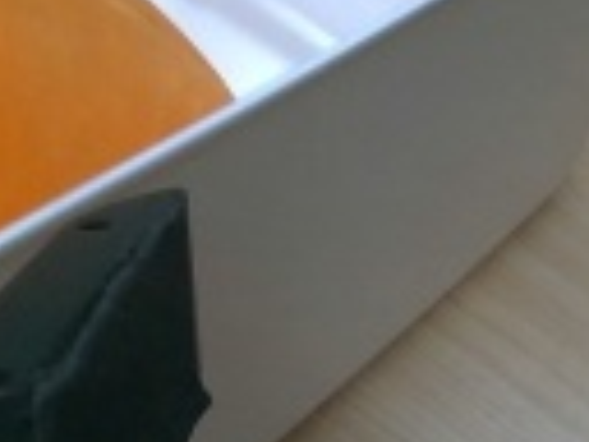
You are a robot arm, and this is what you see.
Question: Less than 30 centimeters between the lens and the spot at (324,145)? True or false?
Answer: True.

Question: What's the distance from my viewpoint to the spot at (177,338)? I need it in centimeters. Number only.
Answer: 9.7

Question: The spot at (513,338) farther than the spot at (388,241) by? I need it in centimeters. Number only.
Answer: 7.6

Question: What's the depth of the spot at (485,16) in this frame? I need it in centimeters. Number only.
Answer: 17.3

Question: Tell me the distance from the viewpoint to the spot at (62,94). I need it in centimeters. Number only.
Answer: 16.4

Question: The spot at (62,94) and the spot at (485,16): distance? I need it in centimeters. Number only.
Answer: 7.2

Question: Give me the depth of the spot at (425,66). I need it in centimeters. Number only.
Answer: 16.8

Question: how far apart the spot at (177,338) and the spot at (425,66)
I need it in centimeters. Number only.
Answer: 8.7

